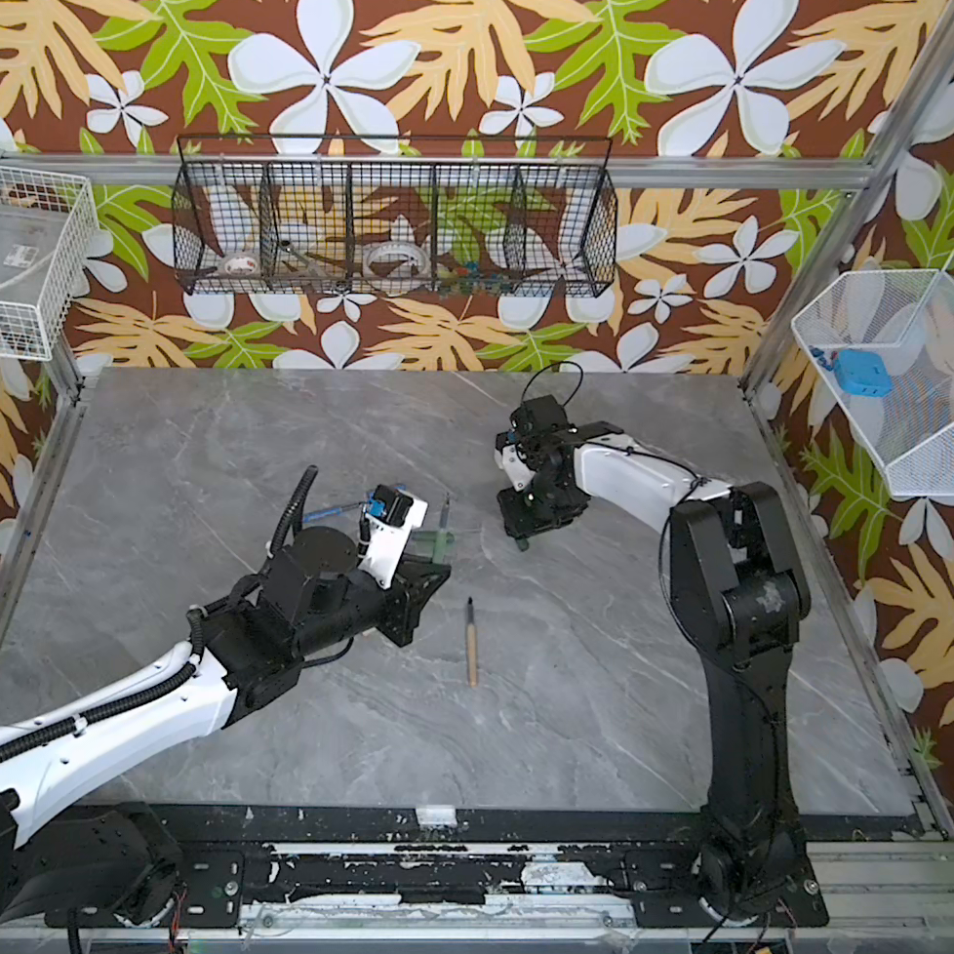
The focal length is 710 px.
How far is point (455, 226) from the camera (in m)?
0.998
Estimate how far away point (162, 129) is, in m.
0.922
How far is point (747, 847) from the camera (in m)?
0.644
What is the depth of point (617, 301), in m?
1.143
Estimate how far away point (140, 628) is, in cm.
94.6
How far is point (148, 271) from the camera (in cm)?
109.6
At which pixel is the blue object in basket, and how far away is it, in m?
(863, 373), 0.872 m
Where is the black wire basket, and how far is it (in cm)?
(270, 214), 98.6 cm
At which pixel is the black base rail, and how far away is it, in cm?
(252, 867), 77.4 cm
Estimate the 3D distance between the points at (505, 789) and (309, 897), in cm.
24.4
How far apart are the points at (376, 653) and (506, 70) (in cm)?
73.9
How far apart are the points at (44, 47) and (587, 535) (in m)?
0.944
